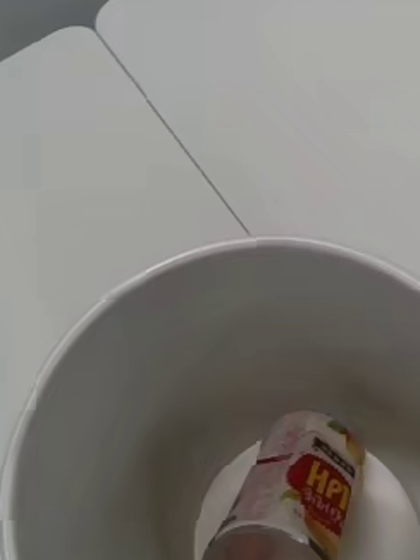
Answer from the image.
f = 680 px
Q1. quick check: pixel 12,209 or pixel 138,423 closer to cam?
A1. pixel 138,423

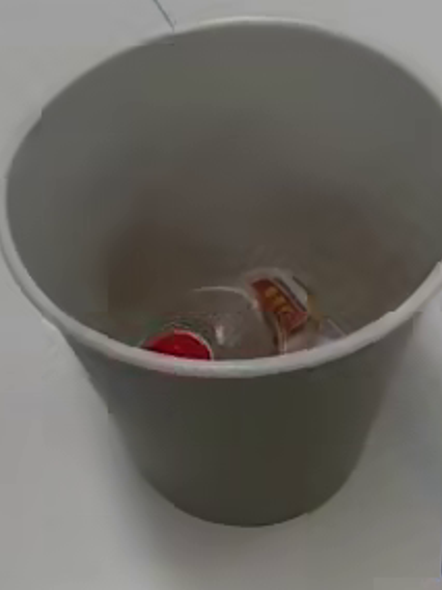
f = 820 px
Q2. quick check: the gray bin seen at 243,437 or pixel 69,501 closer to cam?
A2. gray bin seen at 243,437

